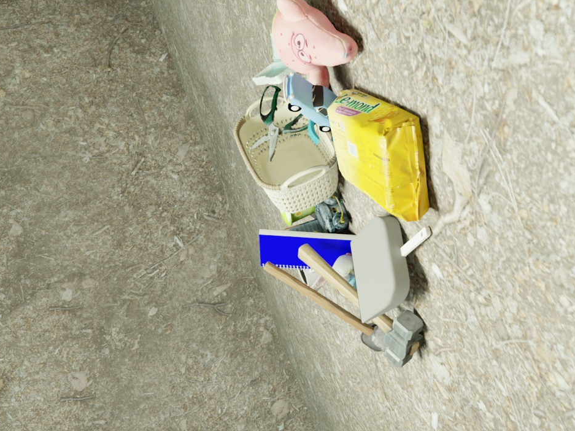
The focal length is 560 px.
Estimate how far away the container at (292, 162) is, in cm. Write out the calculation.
Edge pixels: (250, 105), (326, 199)
Actual span across the view ≈ 25.4 cm
Span in pixels = √((326 - 250)² + (199 - 105)²) = 121 px
Distance from the camera = focal length × actual span / span in pixels = 560 × 25.4 / 121 = 117.6 cm
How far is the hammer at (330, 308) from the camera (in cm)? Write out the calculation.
Edge pixels: (263, 265), (380, 350)
Actual span across the view ≈ 30.5 cm
Span in pixels = √((380 - 263)² + (350 - 265)²) = 145 px
Distance from the camera = focal length × actual span / span in pixels = 560 × 30.5 / 145 = 117.8 cm
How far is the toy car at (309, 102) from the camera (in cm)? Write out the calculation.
Edge pixels: (287, 75), (328, 131)
Actual span across the view ≈ 11.8 cm
Span in pixels = √((328 - 287)² + (131 - 75)²) = 69 px
Distance from the camera = focal length × actual span / span in pixels = 560 × 11.8 / 69 = 95.8 cm
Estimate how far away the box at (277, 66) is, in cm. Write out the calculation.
Edge pixels: (272, 33), (252, 80)
Actual span across the view ≈ 10.9 cm
Span in pixels = √((272 - 252)² + (80 - 33)²) = 51 px
Distance from the camera = focal length × actual span / span in pixels = 560 × 10.9 / 51 = 119.7 cm
